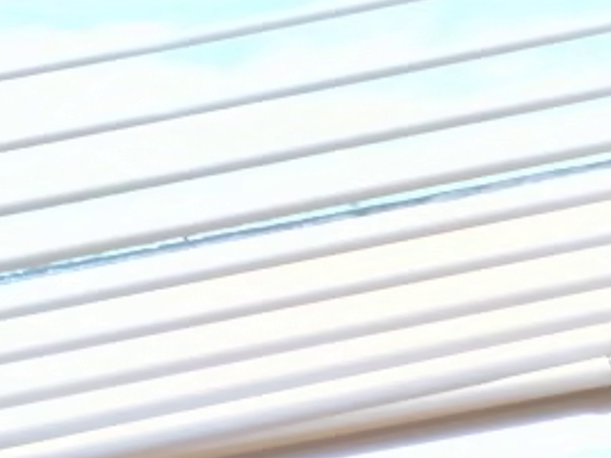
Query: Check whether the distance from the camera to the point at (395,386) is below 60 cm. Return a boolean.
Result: true
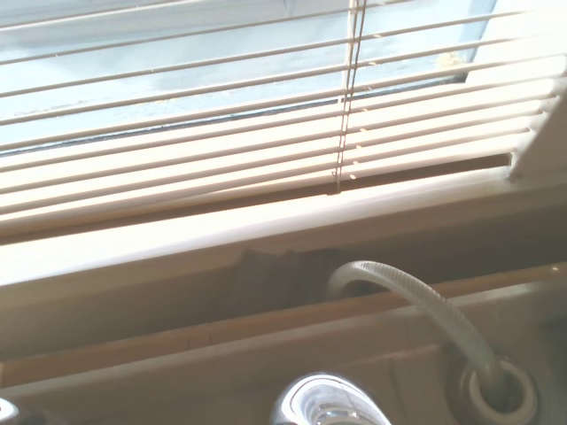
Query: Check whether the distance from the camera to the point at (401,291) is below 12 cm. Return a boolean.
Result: false
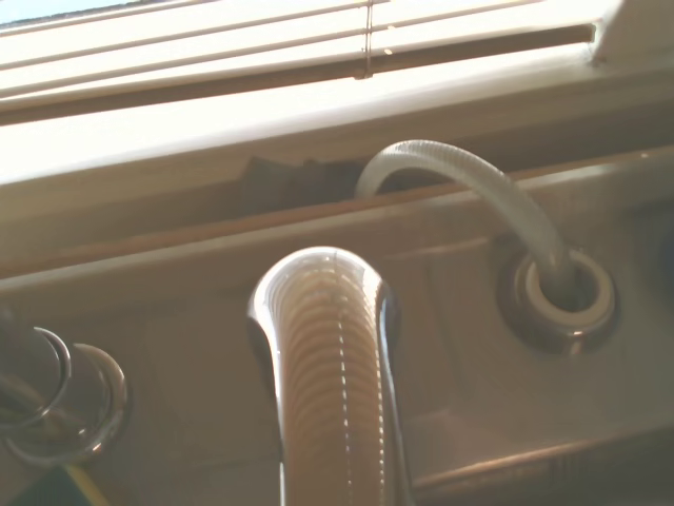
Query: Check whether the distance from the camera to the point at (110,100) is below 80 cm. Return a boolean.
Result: true
